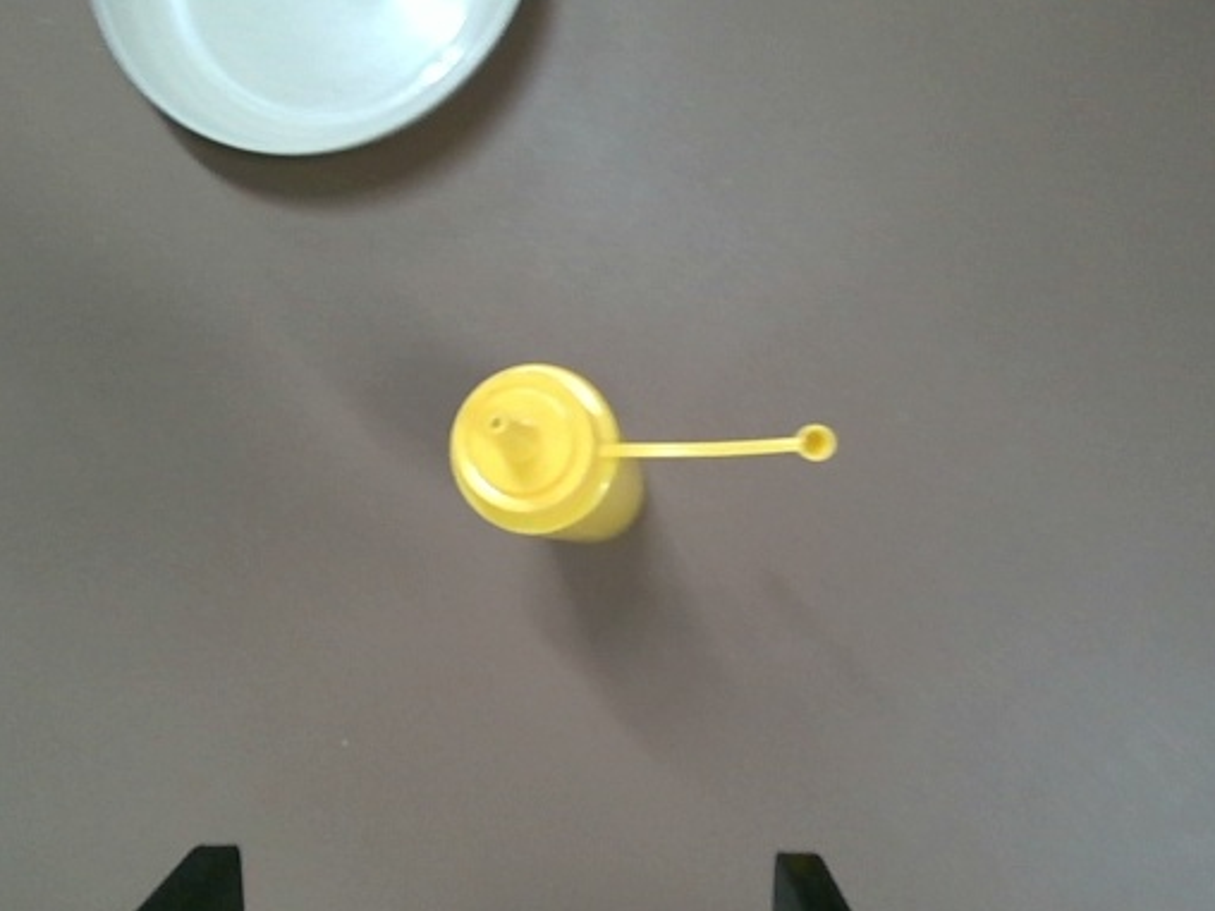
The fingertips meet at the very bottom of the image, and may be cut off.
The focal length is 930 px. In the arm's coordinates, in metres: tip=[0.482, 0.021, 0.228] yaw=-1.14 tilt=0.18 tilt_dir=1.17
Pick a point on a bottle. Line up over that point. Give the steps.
Bottle: at (536, 455)
Going straight down, the gripper lands at: (615, 686)
Offset right in the picture ≈ -0.008 m
Offset up in the picture ≈ 0.083 m
Picture right, in the arm's axes = (cos(yaw), sin(yaw)) = (cos(-1.14), sin(-1.14)) = (0.418, -0.909)
Picture up, in the arm's axes = (-sin(yaw), cos(yaw)) = (0.909, 0.418)
Move = offset right * picture right + offset up * picture up = -0.008 * (0.418, -0.909) + 0.083 * (0.909, 0.418) = (0.072, 0.042) m
New position = tip + move = (0.482, 0.021) + (0.072, 0.042) = (0.554, 0.063) m
Distance to move = sqrt(0.072^2 + 0.042^2) = 0.083 m
Lined up to begin with (within 0.02 m)? 0.083 >= 0.02, so no
